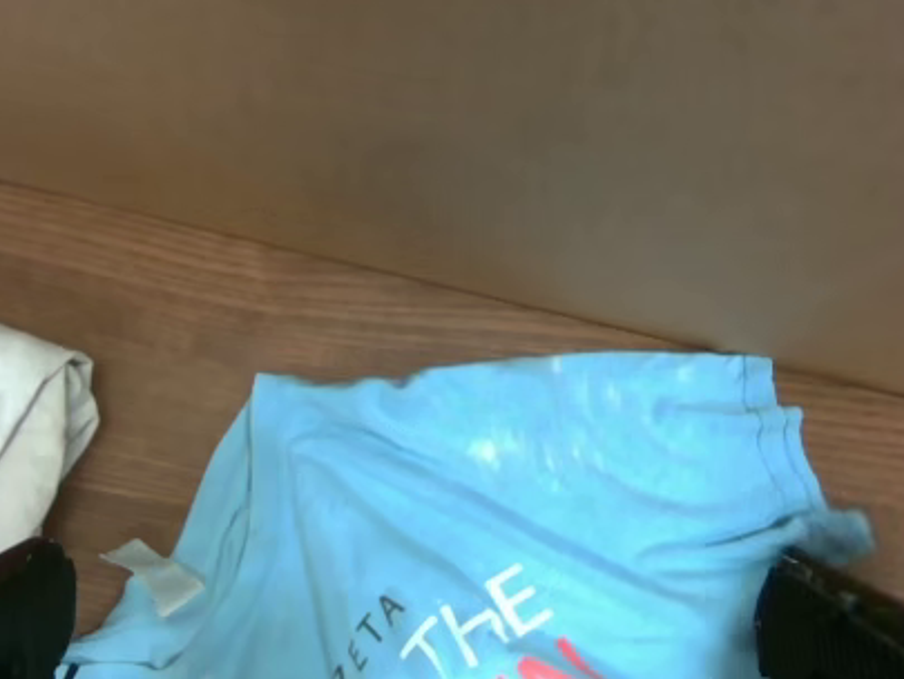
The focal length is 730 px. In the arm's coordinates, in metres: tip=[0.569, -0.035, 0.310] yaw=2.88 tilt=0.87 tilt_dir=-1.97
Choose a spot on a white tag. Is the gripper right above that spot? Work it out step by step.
White tag: pixel (175, 581)
Where the gripper would land: (325, 616)
Error right in the picture ≈ -0.079 m
Error up in the picture ≈ 0.016 m
Picture right, in the arm's axes = (cos(yaw), sin(yaw)) = (cos(2.88), sin(2.88)) = (-0.966, 0.259)
Picture up, in the arm's axes = (-sin(yaw), cos(yaw)) = (-0.259, -0.966)
Move = error right · picture right + error up · picture up = -0.079 · (-0.966, 0.259) + 0.016 · (-0.259, -0.966) = (0.072, -0.036) m
Target = tip + move = (0.569, -0.035) + (0.072, -0.036) = (0.641, -0.071) m
Length of the move = √(0.072² + (-0.036)²) = 0.080 m
Lined up (within 0.02 m)? 0.080 ≥ 0.02, so no
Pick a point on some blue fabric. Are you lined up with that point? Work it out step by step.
Blue fabric: pixel (487, 534)
Where the gripper would land: (325, 616)
Error right in the picture ≈ 0.088 m
Error up in the picture ≈ 0.043 m
Picture right, in the arm's axes = (cos(yaw), sin(yaw)) = (cos(2.88), sin(2.88)) = (-0.966, 0.259)
Picture up, in the arm's axes = (-sin(yaw), cos(yaw)) = (-0.259, -0.966)
Move = error right · picture right + error up · picture up = 0.088 · (-0.966, 0.259) + 0.043 · (-0.259, -0.966) = (-0.096, -0.019) m
Target = tip + move = (0.569, -0.035) + (-0.096, -0.019) = (0.473, -0.054) m
Length of the move = √((-0.096)² + (-0.019)²) = 0.098 m
Lined up (within 0.02 m)? 0.098 ≥ 0.02, so no
